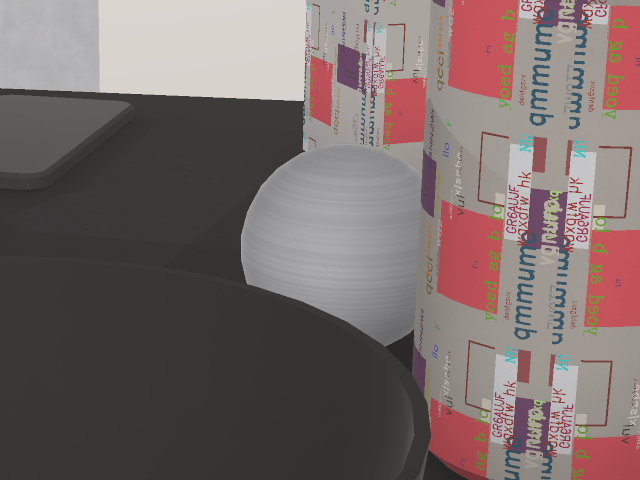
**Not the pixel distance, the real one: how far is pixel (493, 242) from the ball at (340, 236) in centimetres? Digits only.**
8.5

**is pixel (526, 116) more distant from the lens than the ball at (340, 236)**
No.

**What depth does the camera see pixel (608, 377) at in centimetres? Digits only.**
37.4

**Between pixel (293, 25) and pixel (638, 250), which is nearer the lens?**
pixel (638, 250)

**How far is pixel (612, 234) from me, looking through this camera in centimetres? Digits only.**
36.3

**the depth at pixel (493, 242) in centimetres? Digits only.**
37.3

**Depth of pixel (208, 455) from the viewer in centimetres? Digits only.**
34.6

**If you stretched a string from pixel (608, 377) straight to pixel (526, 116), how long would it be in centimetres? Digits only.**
6.9

